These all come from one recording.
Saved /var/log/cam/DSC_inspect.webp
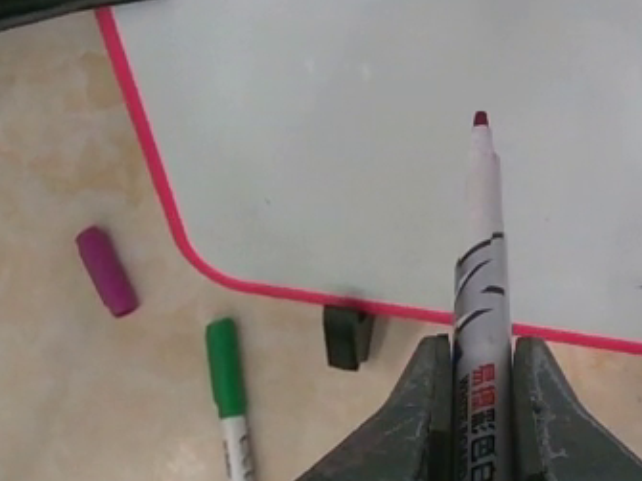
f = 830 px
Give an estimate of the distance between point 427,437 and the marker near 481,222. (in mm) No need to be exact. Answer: 71 mm
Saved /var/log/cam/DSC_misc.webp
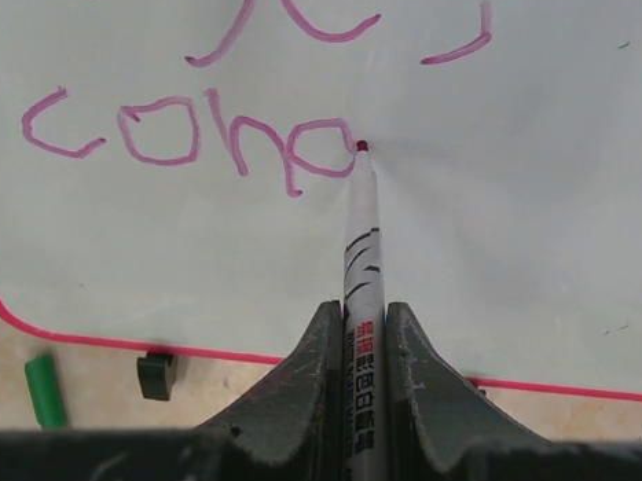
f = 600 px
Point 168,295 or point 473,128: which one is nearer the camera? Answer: Point 473,128
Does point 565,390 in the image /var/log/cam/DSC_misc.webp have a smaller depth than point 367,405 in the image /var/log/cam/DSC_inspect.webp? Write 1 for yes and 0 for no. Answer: 1
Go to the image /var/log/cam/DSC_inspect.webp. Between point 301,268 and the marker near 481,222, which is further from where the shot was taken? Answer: Point 301,268
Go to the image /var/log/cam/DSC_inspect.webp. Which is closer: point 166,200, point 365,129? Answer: Point 365,129
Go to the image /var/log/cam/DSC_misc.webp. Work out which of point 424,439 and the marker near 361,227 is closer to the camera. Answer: Point 424,439
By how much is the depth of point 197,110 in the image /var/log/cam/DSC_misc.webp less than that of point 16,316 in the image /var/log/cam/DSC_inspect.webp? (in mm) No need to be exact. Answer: 242 mm
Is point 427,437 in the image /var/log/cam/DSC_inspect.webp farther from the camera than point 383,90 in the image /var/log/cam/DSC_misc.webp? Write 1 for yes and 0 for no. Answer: 0
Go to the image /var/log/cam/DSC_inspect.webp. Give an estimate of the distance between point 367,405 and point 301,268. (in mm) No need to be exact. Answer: 66 mm
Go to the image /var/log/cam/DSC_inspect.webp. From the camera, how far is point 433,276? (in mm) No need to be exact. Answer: 314 mm
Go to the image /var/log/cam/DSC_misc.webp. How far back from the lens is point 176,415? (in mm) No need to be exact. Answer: 320 mm
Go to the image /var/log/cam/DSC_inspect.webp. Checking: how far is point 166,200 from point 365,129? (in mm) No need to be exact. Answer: 98 mm
